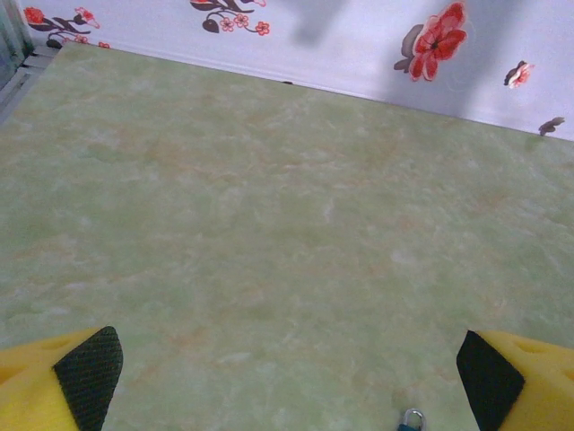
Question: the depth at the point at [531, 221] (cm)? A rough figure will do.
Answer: 51 cm

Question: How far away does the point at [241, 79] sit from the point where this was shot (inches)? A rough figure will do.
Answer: 22 in

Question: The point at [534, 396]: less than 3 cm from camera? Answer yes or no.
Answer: no

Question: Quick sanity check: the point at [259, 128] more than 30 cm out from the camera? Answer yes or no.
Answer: yes

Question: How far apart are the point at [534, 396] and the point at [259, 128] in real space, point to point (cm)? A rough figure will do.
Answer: 47 cm

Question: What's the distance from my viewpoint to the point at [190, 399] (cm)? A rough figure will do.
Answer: 29 cm

